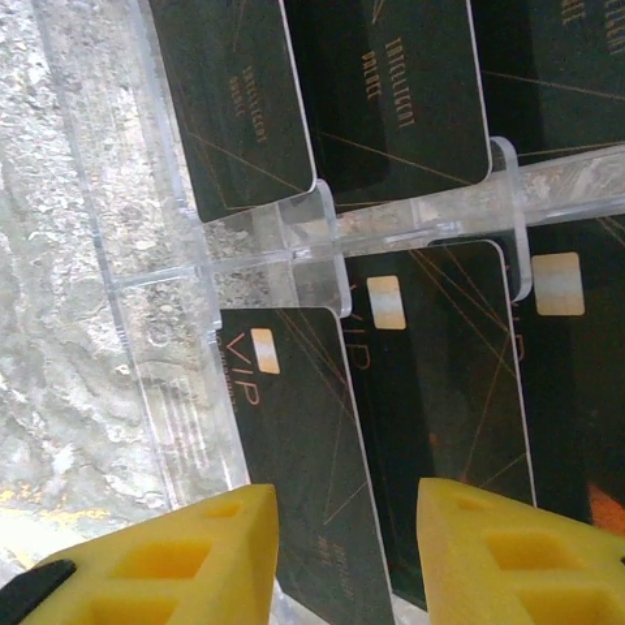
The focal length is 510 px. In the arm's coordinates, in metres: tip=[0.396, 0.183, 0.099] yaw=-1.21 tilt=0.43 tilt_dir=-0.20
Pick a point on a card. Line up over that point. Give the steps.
Card: at (284, 363)
Spot straight below the gripper: (330, 473)
Offset right in the image ≈ -0.008 m
Offset up in the image ≈ 0.022 m
Image right, in the arm's axes = (cos(yaw), sin(yaw)) = (cos(-1.21), sin(-1.21)) = (0.353, -0.936)
Image up, in the arm's axes = (-sin(yaw), cos(yaw)) = (0.936, 0.353)
Move = offset right × image right + offset up × image up = -0.008 × (0.353, -0.936) + 0.022 × (0.936, 0.353) = (0.018, 0.015) m
New position = tip + move = (0.396, 0.183) + (0.018, 0.015) = (0.414, 0.198) m
Length of the move = √(0.018² + 0.015²) = 0.023 m
Lined up before moving (within 0.02 m)? 0.023 ≥ 0.02, so no
